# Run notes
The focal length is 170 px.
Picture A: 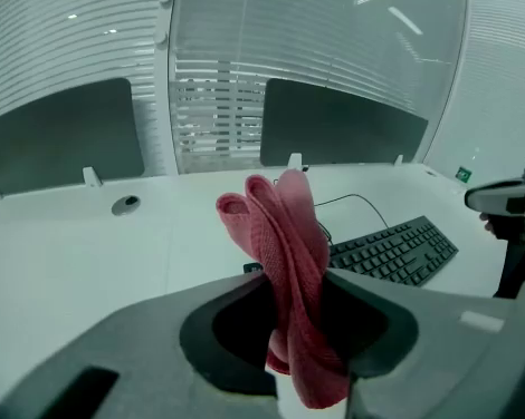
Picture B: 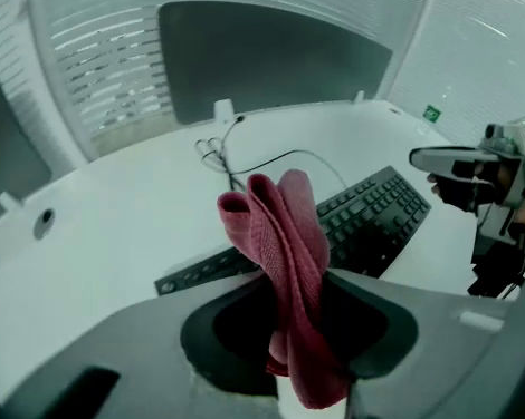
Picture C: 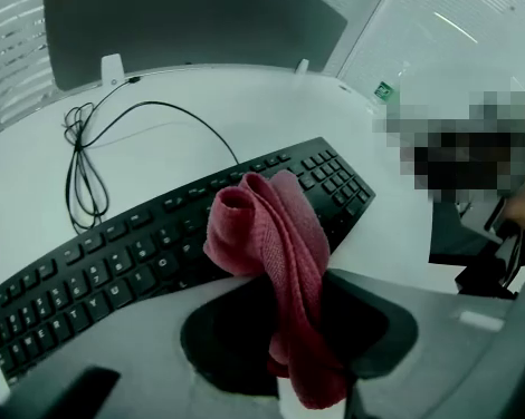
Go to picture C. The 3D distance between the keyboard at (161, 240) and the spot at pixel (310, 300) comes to 10.8 cm.
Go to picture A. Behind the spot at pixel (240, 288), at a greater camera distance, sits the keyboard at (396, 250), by 16.6 cm.
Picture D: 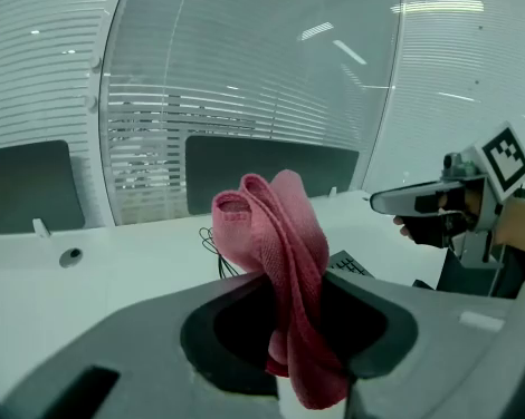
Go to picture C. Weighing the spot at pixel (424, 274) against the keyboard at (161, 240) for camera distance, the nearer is the keyboard at (161, 240).
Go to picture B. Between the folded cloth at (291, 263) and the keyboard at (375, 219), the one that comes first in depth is the folded cloth.
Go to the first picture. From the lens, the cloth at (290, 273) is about 8.6 cm away.
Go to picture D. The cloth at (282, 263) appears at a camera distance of 8.8 cm.
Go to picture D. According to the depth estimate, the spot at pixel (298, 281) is 8.5 cm from the camera.
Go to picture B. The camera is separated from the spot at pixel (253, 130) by 35.6 cm.
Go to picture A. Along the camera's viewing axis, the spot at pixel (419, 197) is 41.2 cm out.
